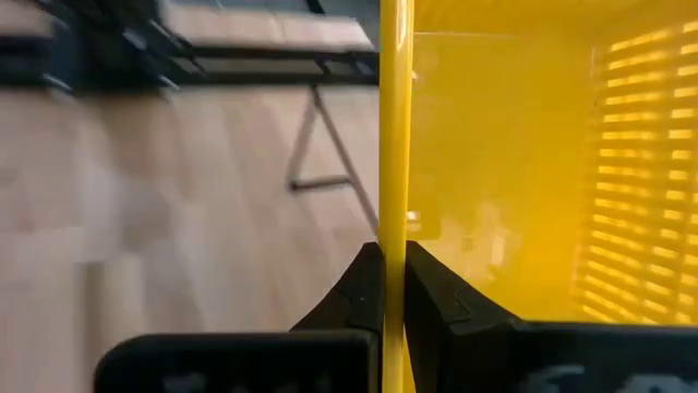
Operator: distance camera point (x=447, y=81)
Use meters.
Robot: roughly 0.182 m
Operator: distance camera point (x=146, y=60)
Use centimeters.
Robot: roughly 42.7 cm
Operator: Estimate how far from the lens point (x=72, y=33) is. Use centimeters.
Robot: roughly 38.4 cm
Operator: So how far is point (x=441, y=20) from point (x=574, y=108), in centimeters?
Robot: roughly 9.0 cm
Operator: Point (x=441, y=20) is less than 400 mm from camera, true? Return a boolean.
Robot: true
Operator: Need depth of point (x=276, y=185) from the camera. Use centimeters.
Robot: roughly 42.8 cm
